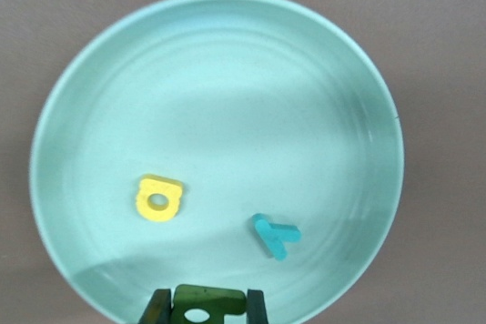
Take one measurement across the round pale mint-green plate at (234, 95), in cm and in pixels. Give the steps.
True size ≈ 19.2 cm
Opposite edges: (32, 153), (402, 161)
Apparent size = sqrt((402 - 32)^2 + (161 - 153)^2) = 370 px
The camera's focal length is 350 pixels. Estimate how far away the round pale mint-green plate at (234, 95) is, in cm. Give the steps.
Distance = focal length * true size / apparent size = 350 * 19.2 / 370 = 18.2 cm
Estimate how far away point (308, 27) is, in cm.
17.0
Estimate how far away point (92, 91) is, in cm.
17.1
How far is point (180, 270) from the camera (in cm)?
22.4
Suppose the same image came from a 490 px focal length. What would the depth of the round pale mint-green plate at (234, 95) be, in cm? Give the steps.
Distance = focal length * true size / apparent size = 490 * 19.2 / 370 = 25.4 cm
